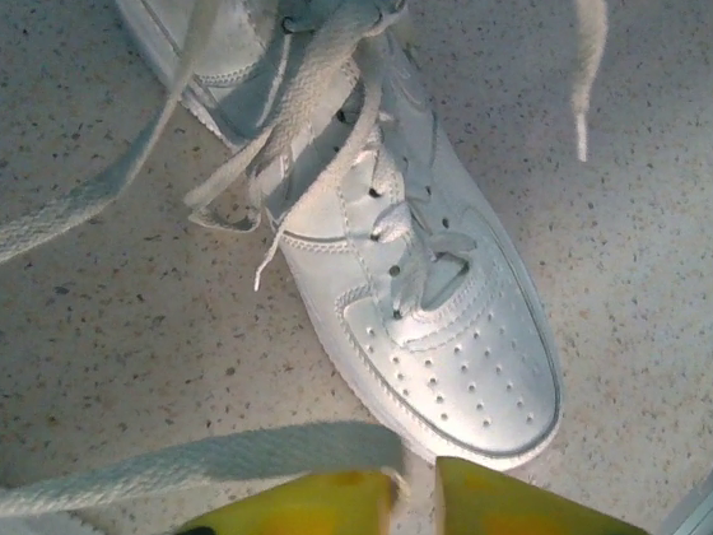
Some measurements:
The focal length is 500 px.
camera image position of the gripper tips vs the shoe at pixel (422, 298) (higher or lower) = lower
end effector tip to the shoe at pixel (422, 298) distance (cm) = 7.9
